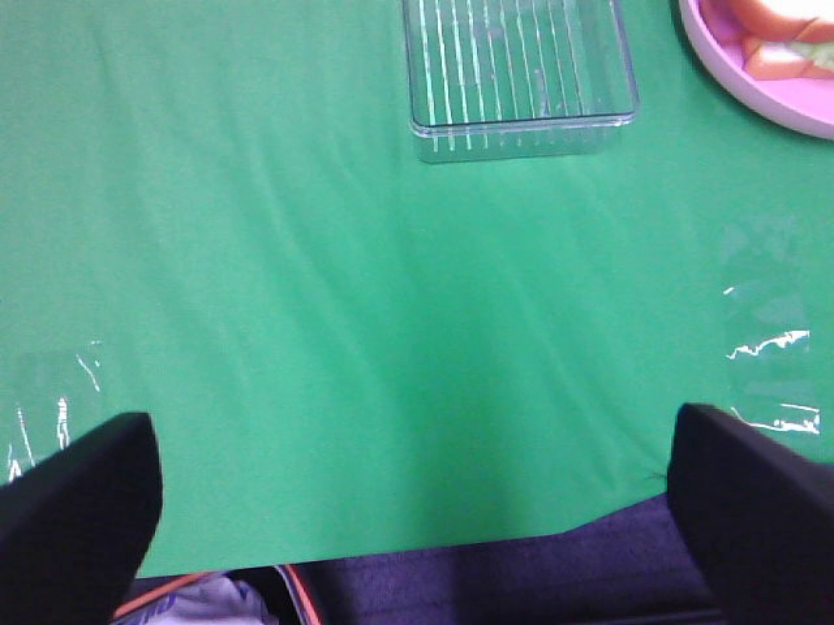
Approach-axis distance from fingertips to the pink plate seen at [800, 103], please. 33.0 centimetres
How far forward must the end effector still travel before its fingertips come level with the green cloth seen at [383, 350]? 23.4 centimetres
how to center the jaws on the pink plate seen at [800, 103]? left or right, up or down, how much 25.5 centimetres right, 3.3 centimetres up
